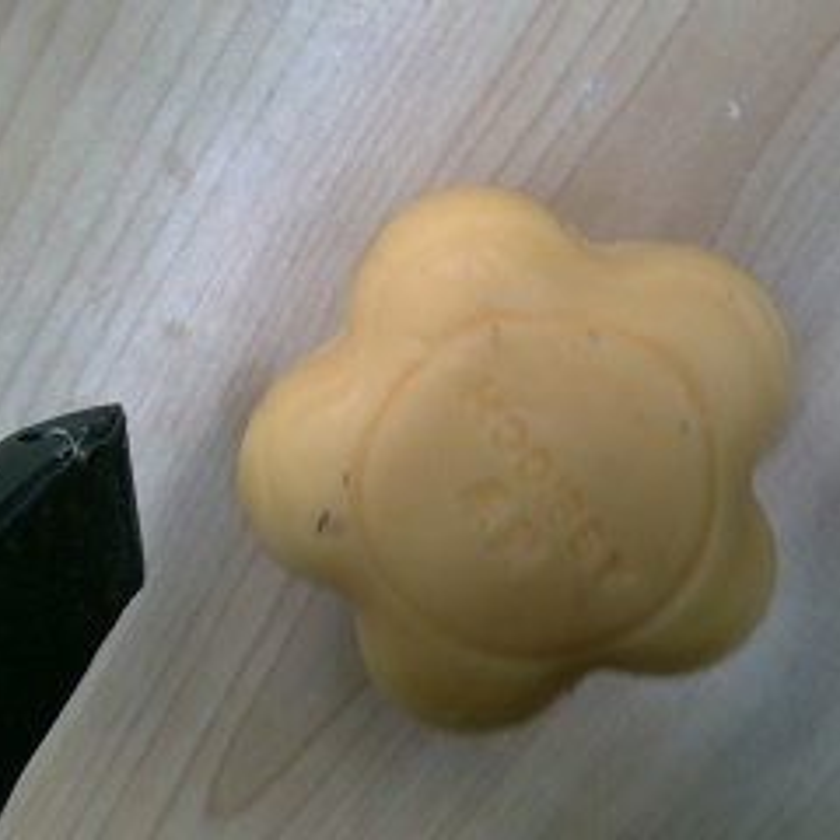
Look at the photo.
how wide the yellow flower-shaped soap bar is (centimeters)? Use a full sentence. The breadth of the yellow flower-shaped soap bar is about 6.4 cm.
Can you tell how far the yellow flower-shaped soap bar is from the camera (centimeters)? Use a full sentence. The distance from the camera to the yellow flower-shaped soap bar is 7.9 cm.
